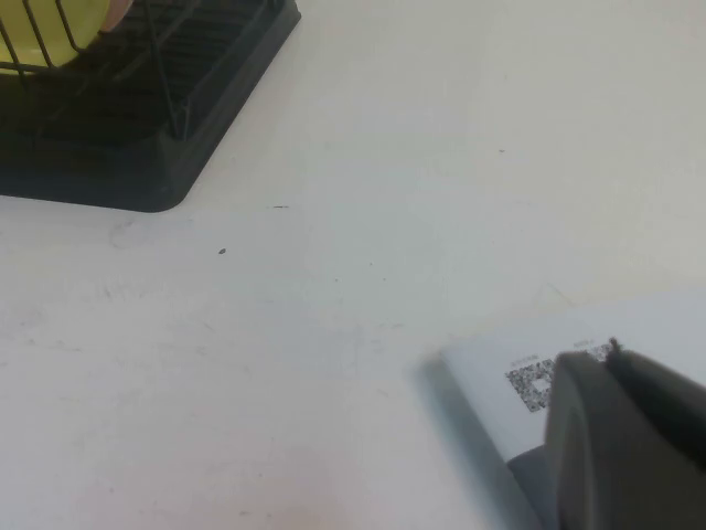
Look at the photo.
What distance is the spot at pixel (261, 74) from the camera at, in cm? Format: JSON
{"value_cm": 47.5}
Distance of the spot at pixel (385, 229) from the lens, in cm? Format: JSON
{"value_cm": 34.7}
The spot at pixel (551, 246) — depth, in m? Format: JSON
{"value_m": 0.334}
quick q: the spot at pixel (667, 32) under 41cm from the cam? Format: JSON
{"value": false}
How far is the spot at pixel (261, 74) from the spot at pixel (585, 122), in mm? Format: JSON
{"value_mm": 221}
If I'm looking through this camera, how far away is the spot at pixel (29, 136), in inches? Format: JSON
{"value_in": 13.7}
